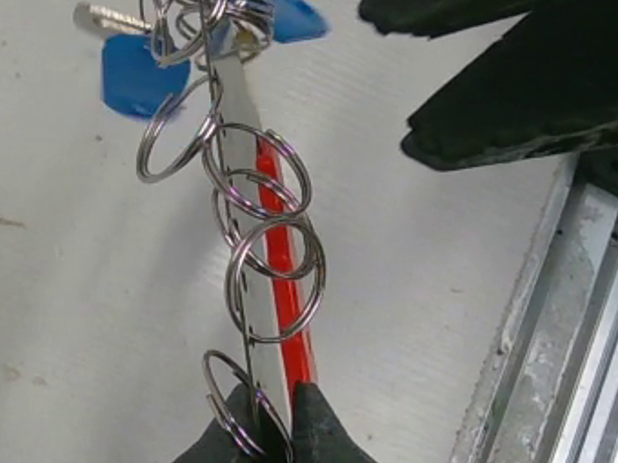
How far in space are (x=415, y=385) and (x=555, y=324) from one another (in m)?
0.082

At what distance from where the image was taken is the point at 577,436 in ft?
1.146

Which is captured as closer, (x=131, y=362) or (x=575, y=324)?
(x=131, y=362)

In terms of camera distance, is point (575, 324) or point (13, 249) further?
point (575, 324)

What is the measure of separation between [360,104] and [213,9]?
0.749ft

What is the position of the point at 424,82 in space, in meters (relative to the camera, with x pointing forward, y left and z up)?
(0.374, -0.058, 0.075)

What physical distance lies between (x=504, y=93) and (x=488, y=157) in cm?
1.4

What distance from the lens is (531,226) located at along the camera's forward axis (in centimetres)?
36.8

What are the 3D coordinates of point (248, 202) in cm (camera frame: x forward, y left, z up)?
(12.9, 1.1, 0.5)

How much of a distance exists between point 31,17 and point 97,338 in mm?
156

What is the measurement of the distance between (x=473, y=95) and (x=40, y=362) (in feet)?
0.765

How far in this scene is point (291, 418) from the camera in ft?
0.386

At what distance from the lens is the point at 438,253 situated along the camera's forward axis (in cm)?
35.4

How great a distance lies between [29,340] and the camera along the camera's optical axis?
1.010 ft

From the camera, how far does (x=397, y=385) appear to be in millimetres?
335

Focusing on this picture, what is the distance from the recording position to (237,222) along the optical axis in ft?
0.429

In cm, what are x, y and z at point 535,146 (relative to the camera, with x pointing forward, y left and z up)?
(14.5, -4.5, 1.6)

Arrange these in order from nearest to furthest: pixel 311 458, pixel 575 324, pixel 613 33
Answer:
pixel 311 458, pixel 613 33, pixel 575 324

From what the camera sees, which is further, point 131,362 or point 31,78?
point 31,78

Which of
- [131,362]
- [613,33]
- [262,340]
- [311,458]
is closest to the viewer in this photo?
[311,458]

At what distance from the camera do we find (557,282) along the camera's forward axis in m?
0.367

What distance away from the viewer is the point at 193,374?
12.51 inches

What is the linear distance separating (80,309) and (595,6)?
9.58 inches
